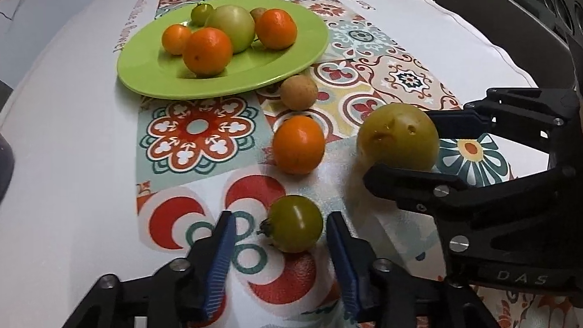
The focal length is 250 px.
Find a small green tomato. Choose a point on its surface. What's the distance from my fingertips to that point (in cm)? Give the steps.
Where the fingertips would meet: pixel (280, 219), depth ≈ 13.1 cm
Small green tomato: pixel (294, 224), depth ≈ 11.0 cm
Ahead = object depth - fingertip depth = 11.0 - 13.1 = -2.1 cm
Right of the fingertips ≈ 0.7 cm
Down from the fingertips ≈ -0.3 cm
Distance = √(ahead² + right² + down²) = √((-2.1)² + 0.7² + (-0.3)²) = 2.2 cm
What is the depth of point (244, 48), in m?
0.220
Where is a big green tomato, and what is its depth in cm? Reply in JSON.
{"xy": [232, 26], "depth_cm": 20.0}
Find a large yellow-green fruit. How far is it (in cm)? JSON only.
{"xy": [397, 137], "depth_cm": 11.5}
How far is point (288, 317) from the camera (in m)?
0.103
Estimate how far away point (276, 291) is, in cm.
11.1
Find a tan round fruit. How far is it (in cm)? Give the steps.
Location: (299, 93)
Edges: (280, 101), (316, 85)
Size in pixels = √((316 - 280)² + (101 - 85)²) = 39 px
Physical size ≈ 2.8 cm
Distance from the camera = focal length × physical size / size in pixels = 250 × 2.8 / 39 = 17.9 cm
